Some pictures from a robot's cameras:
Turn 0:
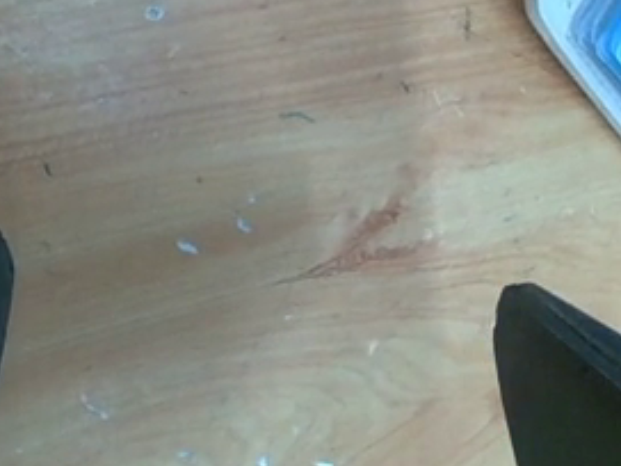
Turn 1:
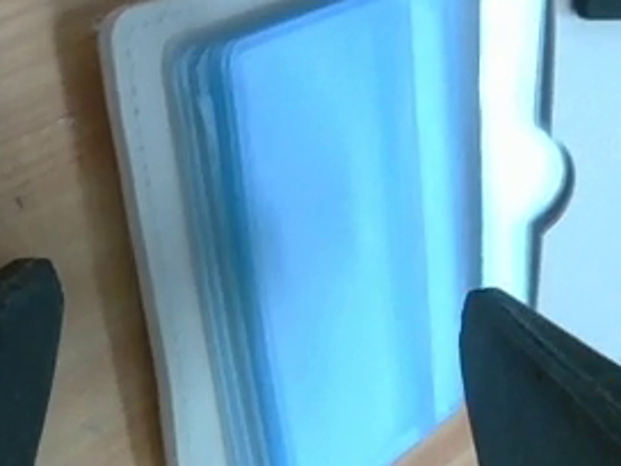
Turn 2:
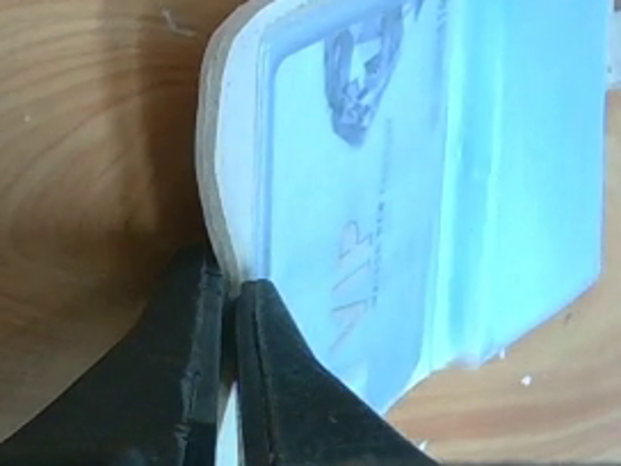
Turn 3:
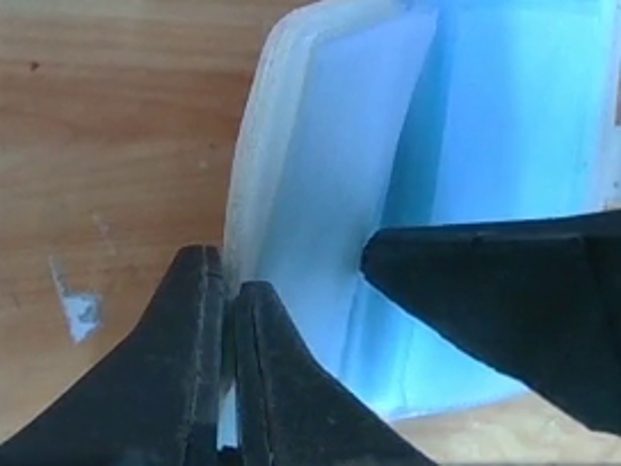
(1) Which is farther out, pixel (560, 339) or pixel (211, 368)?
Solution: Pixel (560, 339) is more distant.
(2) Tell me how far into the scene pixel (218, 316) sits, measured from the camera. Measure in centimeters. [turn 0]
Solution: Pixel (218, 316) sits about 17.6 centimetres away.
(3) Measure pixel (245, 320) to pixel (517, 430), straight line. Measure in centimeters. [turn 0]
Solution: Around 5.5 centimetres, point to point.
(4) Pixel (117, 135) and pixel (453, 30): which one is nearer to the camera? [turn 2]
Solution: Pixel (117, 135) is closer to the camera.
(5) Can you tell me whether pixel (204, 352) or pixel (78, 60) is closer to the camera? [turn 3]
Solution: Should be pixel (204, 352).
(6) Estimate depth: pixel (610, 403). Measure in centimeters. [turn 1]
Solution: Close to 9.9 centimetres.
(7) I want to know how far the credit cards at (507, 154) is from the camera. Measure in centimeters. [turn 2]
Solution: 21.3 centimetres, roughly.
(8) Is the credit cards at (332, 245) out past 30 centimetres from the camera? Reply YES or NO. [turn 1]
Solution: NO
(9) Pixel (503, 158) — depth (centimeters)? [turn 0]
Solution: Somewhere near 20.3 centimetres.
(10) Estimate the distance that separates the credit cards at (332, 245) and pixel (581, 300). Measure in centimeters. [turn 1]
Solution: Somewhere around 6.9 centimetres.
